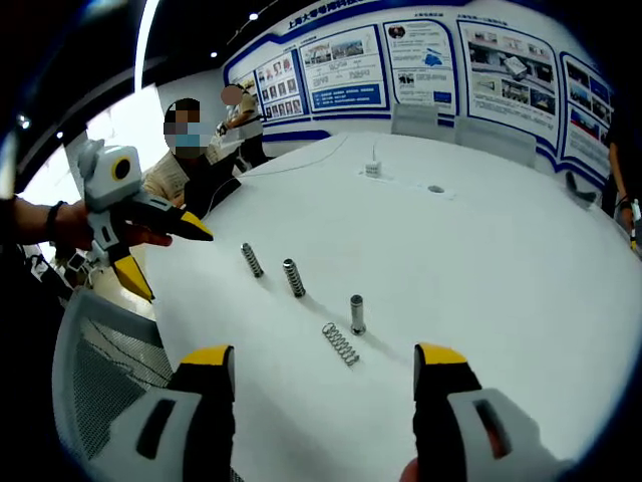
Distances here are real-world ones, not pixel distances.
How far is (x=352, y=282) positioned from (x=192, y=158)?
2.334ft

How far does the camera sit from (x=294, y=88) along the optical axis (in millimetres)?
2404

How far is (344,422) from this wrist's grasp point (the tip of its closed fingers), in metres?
0.099

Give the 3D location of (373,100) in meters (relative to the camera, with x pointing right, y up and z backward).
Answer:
(0.537, 1.637, -1.877)

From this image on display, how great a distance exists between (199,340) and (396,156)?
743 mm

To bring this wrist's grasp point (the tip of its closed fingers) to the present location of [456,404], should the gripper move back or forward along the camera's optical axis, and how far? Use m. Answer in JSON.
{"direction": "back", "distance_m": 0.080}

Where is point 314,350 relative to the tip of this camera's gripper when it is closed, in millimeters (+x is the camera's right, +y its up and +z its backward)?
(-15, -48, -83)

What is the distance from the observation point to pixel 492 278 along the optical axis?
0.751 ft

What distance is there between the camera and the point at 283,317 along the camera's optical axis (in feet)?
0.814

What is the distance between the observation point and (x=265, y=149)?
3.758 meters

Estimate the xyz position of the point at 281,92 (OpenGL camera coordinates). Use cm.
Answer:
(-68.1, 243.8, -259.5)

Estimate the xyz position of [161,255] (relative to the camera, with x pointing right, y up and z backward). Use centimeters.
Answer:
(-41.9, -1.7, -42.2)

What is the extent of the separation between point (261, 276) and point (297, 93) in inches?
123.59

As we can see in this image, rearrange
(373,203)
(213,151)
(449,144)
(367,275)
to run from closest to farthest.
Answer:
(367,275) → (373,203) → (213,151) → (449,144)

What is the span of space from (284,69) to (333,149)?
8.914ft

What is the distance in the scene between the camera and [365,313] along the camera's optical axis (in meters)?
0.235

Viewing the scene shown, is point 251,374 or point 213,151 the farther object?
point 213,151

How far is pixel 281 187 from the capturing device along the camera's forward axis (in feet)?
1.873

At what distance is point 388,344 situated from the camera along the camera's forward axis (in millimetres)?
200

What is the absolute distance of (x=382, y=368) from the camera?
0.595ft

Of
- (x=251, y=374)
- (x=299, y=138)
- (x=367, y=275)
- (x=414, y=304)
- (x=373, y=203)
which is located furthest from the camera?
(x=299, y=138)

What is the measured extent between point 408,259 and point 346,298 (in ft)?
0.359

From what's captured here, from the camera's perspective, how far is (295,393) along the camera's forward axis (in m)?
0.174

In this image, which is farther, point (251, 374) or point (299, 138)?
point (299, 138)

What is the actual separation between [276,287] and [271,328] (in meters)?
0.066

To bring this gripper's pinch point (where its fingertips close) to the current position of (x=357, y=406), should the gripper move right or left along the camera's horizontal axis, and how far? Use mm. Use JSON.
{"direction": "right", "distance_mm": 26}

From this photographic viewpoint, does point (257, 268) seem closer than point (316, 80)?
Yes
